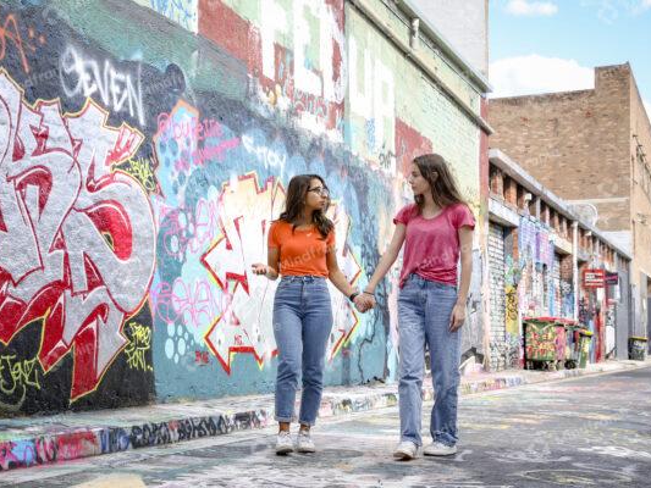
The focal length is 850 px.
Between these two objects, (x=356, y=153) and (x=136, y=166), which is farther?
(x=356, y=153)

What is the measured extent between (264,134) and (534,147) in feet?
118

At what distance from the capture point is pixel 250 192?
30.1ft

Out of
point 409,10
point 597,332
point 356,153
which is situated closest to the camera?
point 356,153

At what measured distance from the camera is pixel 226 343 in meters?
8.60

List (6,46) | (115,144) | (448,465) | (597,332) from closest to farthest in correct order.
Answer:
1. (448,465)
2. (6,46)
3. (115,144)
4. (597,332)

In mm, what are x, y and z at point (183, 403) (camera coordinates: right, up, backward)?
(-1286, -1447, -7699)

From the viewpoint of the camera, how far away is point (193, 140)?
26.7ft

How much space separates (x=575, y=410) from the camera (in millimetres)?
8689

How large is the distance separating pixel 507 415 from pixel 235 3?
5.06 meters

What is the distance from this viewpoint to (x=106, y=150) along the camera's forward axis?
6.89m

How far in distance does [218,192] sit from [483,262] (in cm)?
1098

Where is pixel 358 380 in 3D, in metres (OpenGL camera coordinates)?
(0.46, -1.91, -11.92)

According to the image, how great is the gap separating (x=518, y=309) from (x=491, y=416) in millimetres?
13573

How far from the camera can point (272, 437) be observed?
6185 mm

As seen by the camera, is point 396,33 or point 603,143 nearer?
point 396,33

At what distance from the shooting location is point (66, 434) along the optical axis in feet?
16.8

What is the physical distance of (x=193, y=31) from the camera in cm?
825

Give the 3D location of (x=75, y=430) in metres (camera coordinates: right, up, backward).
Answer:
(-1.56, -1.16, -5.28)

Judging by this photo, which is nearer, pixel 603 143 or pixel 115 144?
pixel 115 144

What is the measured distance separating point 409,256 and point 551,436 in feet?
6.57

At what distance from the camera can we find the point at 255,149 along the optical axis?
930 cm

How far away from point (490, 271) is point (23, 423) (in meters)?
15.0
